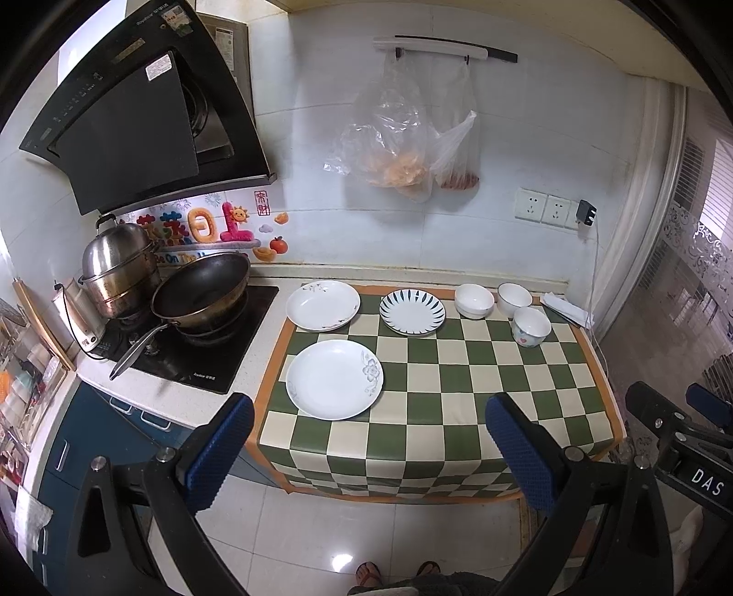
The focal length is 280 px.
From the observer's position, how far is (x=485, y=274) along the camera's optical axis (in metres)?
0.825

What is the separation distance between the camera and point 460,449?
472 millimetres

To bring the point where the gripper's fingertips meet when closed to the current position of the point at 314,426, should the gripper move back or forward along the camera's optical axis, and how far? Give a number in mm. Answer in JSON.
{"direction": "forward", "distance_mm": 386}

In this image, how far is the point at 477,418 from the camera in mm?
520

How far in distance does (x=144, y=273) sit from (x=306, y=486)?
79.0 cm

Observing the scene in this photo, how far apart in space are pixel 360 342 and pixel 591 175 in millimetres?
812

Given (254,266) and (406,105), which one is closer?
(406,105)

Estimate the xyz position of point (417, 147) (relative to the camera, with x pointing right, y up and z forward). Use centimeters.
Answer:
(9.6, 33.3, 49.9)

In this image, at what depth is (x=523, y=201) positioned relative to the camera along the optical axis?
64.6 centimetres

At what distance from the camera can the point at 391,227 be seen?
29.88 inches

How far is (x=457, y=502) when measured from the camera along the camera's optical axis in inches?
26.99

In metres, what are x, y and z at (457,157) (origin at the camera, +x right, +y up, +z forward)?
(0.192, 0.334, 0.530)

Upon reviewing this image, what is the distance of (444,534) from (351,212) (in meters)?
1.265

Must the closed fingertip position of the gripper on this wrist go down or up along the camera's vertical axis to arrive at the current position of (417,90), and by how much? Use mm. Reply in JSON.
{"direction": "up", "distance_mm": 486}

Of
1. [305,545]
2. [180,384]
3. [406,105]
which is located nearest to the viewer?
[406,105]

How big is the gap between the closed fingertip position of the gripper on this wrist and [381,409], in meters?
0.449

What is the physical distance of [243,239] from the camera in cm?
82.0

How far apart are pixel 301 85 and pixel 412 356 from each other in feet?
2.348

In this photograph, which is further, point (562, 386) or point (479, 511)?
point (479, 511)

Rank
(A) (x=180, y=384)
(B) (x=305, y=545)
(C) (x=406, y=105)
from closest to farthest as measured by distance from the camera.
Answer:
1. (C) (x=406, y=105)
2. (A) (x=180, y=384)
3. (B) (x=305, y=545)

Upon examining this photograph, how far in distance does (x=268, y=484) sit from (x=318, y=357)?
2.560 ft

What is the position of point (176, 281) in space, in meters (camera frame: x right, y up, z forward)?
(-0.578, 0.085, 0.692)

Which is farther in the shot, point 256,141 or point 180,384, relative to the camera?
point 180,384

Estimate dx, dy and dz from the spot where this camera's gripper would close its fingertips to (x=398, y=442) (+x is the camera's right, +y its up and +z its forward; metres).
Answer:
(0.055, -0.216, 0.361)

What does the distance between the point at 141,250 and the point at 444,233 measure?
916 mm

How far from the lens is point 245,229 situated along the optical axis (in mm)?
794

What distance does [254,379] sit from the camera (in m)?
0.599
